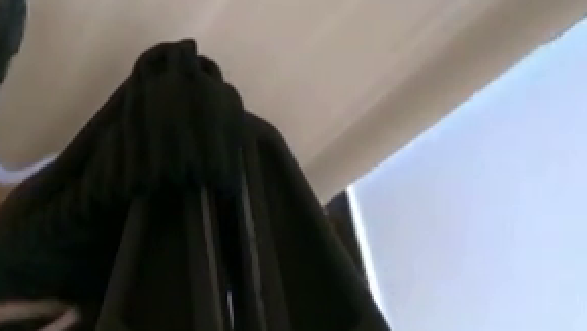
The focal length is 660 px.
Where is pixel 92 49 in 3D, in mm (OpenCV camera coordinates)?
(-299, -174, 962)

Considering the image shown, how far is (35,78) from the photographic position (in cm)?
101.8

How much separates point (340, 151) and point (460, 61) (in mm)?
341

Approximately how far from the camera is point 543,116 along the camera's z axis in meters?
1.223

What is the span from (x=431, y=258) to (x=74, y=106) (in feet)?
2.519

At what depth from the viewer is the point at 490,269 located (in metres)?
1.285

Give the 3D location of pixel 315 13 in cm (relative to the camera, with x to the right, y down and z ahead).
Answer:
(3.1, -22.4, 99.9)

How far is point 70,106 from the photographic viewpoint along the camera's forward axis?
108.2 cm

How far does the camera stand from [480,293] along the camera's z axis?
4.254ft

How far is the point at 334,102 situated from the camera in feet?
4.141

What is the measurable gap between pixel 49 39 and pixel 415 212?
833 mm

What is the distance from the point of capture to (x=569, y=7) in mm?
1073

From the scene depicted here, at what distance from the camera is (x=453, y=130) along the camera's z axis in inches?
54.07

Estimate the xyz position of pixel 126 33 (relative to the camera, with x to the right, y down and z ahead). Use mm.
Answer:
(-244, -195, 956)

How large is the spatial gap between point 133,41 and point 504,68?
620 millimetres

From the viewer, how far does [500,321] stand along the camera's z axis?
125.5cm
